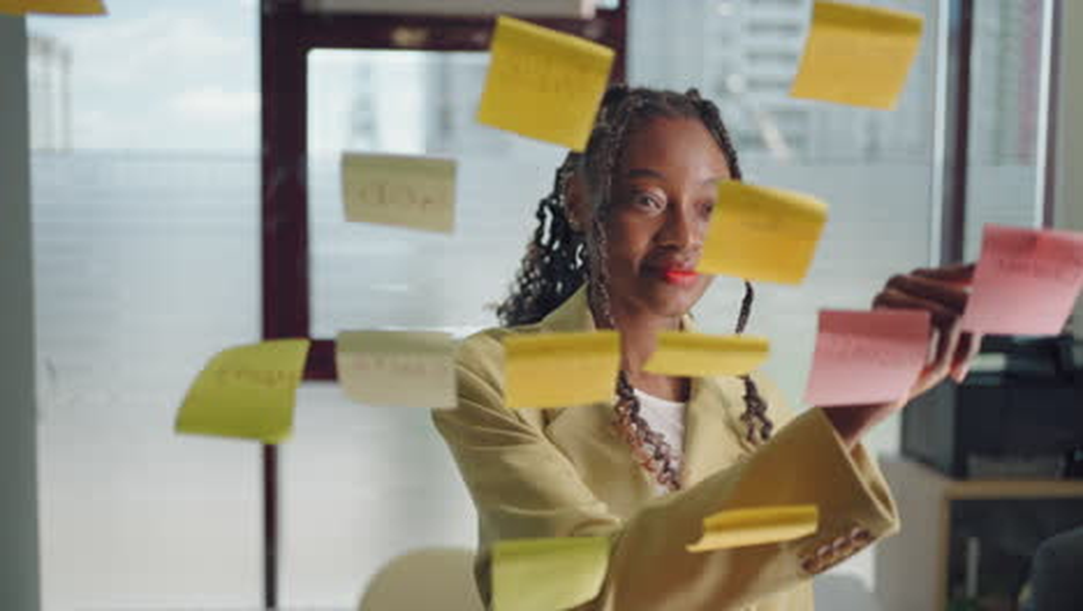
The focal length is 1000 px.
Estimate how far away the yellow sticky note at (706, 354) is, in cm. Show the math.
Endpoints: (652, 352), (767, 358)
Physical size ≈ 7.8 cm
Size in pixels = √((767 - 652)² + (358 - 352)²) = 115 px
Distance = focal length · physical size / size in pixels = 1000 · 7.8 / 115 = 67.8 cm
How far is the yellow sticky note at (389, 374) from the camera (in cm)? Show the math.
Endpoints: (336, 368), (455, 370)
Physical size ≈ 8.1 cm
Size in pixels = √((455 - 336)² + (370 - 368)²) = 119 px
Distance = focal length · physical size / size in pixels = 1000 · 8.1 / 119 = 68.1 cm
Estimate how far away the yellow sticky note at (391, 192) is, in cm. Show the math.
Endpoints: (340, 189), (455, 195)
Physical size ≈ 7.5 cm
Size in pixels = √((455 - 340)² + (195 - 189)²) = 115 px
Distance = focal length · physical size / size in pixels = 1000 · 7.5 / 115 = 65.2 cm
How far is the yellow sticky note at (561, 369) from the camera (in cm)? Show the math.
Endpoints: (503, 370), (619, 367)
Physical size ≈ 7.8 cm
Size in pixels = √((619 - 503)² + (370 - 367)²) = 116 px
Distance = focal length · physical size / size in pixels = 1000 · 7.8 / 116 = 67.2 cm
